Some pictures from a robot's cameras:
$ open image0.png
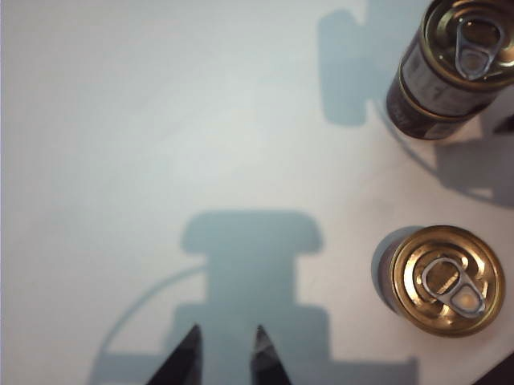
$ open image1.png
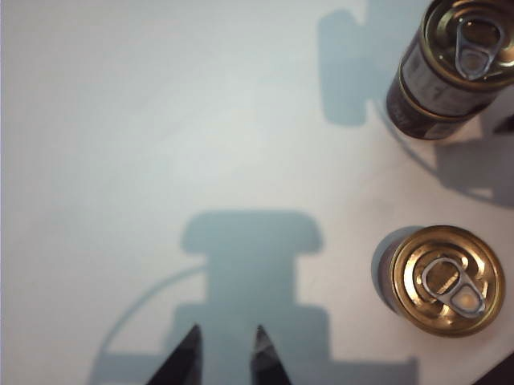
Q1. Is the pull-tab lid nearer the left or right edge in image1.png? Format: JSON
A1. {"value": "right"}

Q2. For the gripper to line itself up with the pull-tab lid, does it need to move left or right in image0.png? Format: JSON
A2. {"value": "right"}

